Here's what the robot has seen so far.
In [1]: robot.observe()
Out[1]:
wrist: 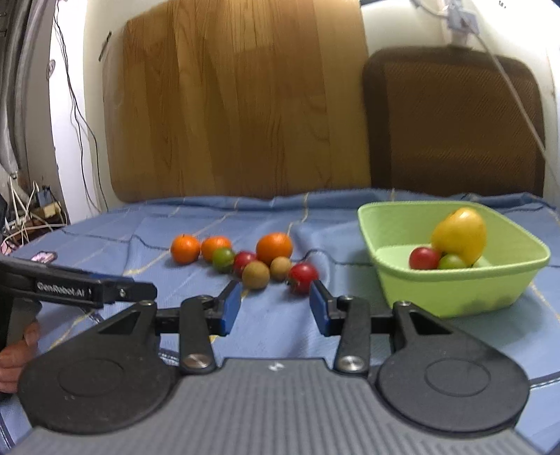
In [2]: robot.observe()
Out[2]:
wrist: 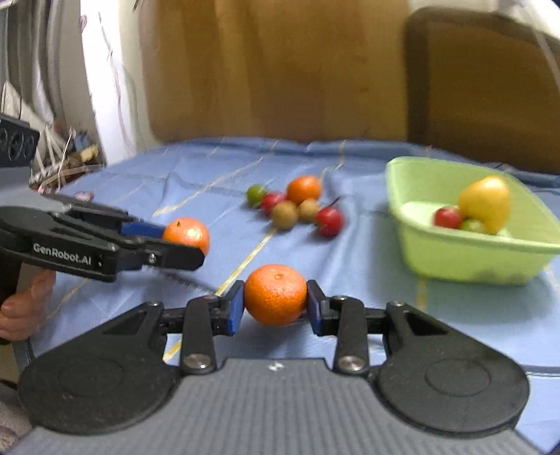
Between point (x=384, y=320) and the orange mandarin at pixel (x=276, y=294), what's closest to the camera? Point (x=384, y=320)
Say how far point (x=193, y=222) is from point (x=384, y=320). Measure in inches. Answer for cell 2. 5.6 in
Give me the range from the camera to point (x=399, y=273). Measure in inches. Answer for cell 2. 7.9 in
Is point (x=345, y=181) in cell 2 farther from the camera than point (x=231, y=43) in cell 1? No
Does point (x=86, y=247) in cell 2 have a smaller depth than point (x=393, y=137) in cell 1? Yes
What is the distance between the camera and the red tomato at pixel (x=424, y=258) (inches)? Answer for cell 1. 8.4 in
